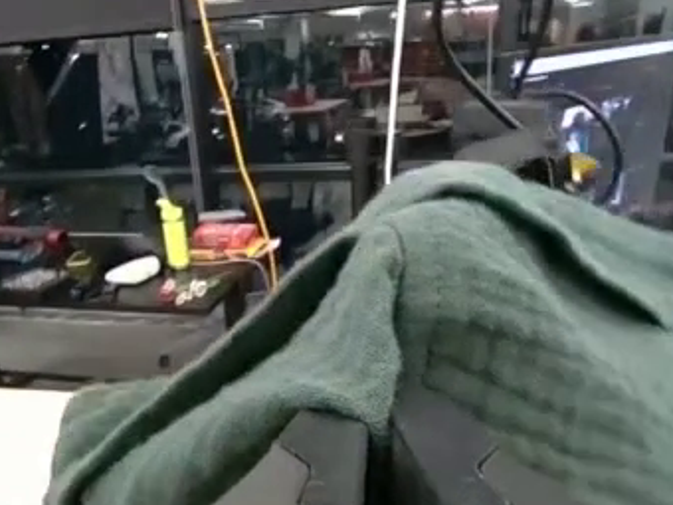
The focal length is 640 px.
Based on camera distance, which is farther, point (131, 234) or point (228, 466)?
point (131, 234)

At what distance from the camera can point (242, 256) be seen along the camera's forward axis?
2.39 metres

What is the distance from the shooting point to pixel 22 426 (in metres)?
1.15

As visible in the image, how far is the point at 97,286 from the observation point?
2.19 meters

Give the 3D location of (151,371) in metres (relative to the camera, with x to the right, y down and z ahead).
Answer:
(-0.915, 0.585, 3.080)

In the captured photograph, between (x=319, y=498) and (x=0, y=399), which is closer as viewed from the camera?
(x=319, y=498)

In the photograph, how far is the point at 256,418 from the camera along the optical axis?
92mm

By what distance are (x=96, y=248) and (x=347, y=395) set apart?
249.4cm

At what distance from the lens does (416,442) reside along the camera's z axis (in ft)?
0.26

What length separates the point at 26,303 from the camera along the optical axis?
7.134 ft

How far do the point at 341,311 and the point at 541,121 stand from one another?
31.9 centimetres

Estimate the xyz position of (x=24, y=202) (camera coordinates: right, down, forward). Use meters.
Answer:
(-1.913, -0.303, 3.834)

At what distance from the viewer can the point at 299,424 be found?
0.273ft

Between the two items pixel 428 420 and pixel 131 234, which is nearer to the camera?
pixel 428 420

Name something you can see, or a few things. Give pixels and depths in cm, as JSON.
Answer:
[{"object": "green garment", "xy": [353, 397], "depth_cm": 9.0}]

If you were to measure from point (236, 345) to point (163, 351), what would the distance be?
10.831 ft

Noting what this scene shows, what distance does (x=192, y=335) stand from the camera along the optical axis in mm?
3403

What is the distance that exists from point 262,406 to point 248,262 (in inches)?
89.02
